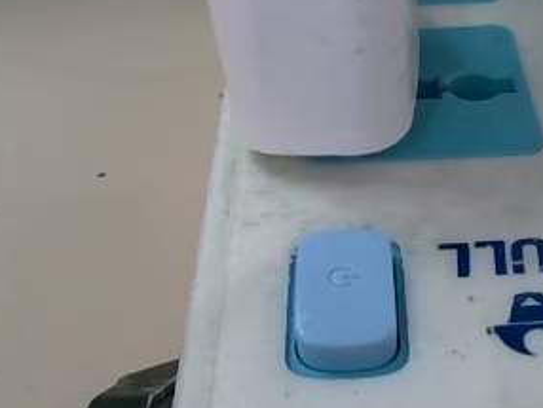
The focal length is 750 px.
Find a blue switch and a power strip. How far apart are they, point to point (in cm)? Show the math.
Blue switch: pixel (346, 295), depth ≈ 8.0 cm
Power strip: pixel (447, 365), depth ≈ 7.8 cm
Gap across the image ≈ 1.3 cm
Depth gap = 8.0 − 7.8 = 0.2 cm
Distance = √(gap across the image² + depth gap²) = √(1.3² + 0.2²) = 1.3 cm
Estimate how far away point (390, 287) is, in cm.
8.1
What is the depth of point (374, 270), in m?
0.083
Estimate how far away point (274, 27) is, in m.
0.085
